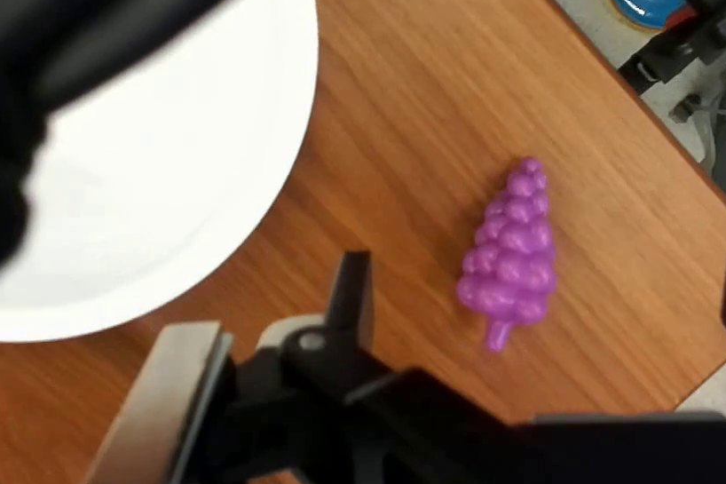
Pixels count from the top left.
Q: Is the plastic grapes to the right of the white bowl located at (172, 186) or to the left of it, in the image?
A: right
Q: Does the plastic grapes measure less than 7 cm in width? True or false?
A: true
